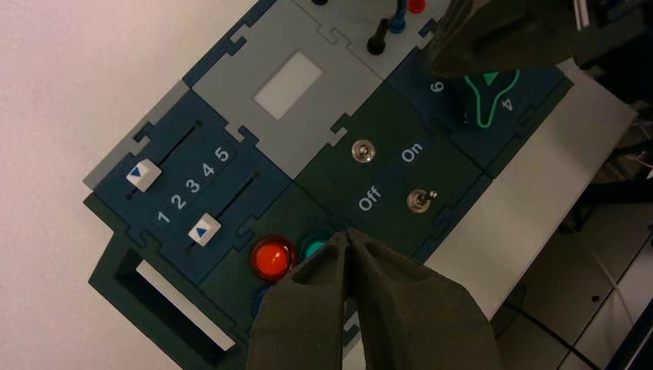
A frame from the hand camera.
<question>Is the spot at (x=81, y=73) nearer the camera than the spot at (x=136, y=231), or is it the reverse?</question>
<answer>the spot at (x=136, y=231)</answer>
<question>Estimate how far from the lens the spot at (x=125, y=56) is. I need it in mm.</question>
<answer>About 328 mm.</answer>
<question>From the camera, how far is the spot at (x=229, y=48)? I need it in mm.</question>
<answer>That's 245 mm.</answer>
